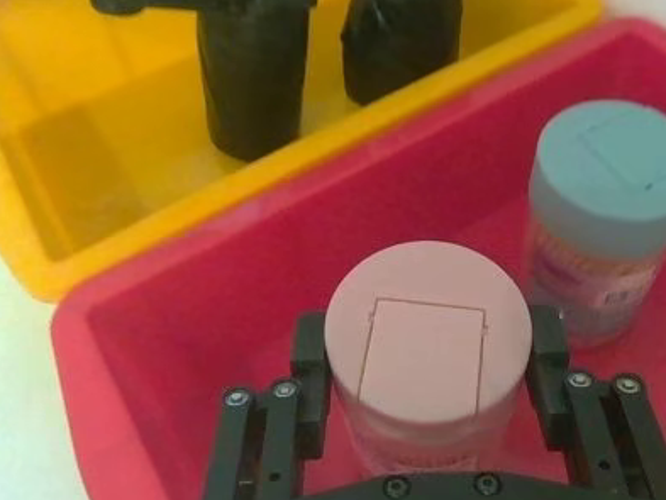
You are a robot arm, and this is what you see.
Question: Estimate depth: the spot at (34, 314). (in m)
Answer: 0.285

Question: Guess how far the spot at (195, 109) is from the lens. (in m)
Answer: 0.342

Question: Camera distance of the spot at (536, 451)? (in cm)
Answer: 22.2

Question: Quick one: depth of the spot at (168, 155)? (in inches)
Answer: 12.8

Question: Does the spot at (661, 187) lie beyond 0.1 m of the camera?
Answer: Yep.

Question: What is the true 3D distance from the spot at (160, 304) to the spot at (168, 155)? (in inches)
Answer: 5.2

